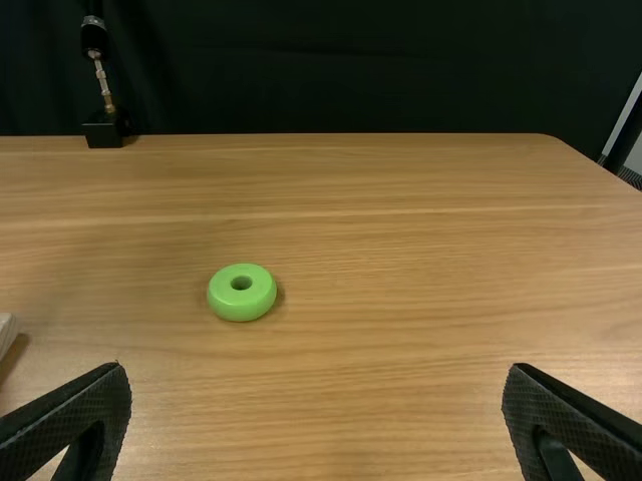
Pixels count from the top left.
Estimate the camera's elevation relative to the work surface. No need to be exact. approximately 23 cm
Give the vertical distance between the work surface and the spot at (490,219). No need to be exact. approximately 0 cm
